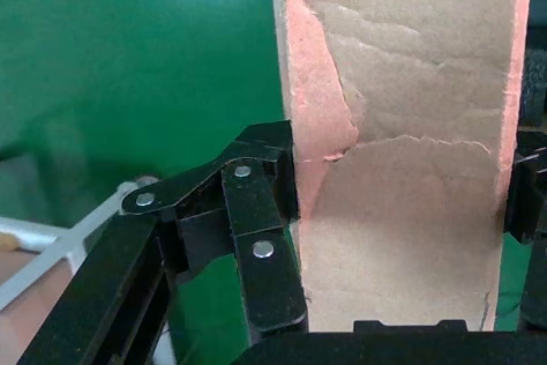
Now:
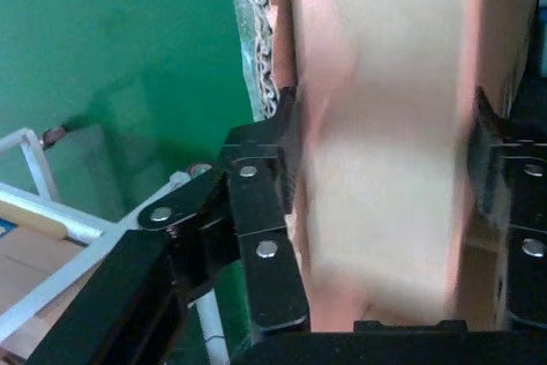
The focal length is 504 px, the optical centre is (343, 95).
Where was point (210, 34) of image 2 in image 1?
[153, 51]
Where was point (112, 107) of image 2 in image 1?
[46, 135]
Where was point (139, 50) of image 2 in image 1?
[80, 71]
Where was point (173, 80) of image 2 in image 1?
[115, 98]
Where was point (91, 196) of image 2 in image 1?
hidden
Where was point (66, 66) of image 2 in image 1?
[1, 93]
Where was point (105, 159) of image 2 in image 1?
[41, 186]
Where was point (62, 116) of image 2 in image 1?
out of view
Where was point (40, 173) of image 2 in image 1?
out of view
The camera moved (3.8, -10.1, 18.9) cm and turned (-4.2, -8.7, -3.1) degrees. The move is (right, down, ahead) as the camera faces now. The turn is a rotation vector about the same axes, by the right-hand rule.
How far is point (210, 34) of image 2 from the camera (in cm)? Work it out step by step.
Same point in image 1: (153, 51)
Lens distortion: small
Without the rotation = (153, 51) rotated by (4.2, 8.7, 3.1) degrees = (238, 8)
Disparity in x = 238 - 210 = 28 px
Pixels from centre = 238 - 343 = -105 px
Depth = (focal length * move right - pixels from centre * move ahead) / disparity = (504 * 3.8 - (-105) * 18.9) / 28 = (1915.2 - (-1984.5)) / 28 = 3899.7 / 28 = 139.3 cm
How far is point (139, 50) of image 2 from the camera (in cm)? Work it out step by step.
Same point in image 1: (80, 71)
Lens distortion: small
Without the rotation = (80, 71) rotated by (4.2, 8.7, 3.1) degrees = (172, 25)
Disparity in x = 172 - 139 = 33 px
Pixels from centre = 172 - 343 = -171 px
Depth = (focal length * move right - pixels from centre * move ahead) / disparity = (504 * 3.8 - (-171) * 18.9) / 33 = (1915.2 - (-3231.9)) / 33 = 5147.1 / 33 = 156.0 cm
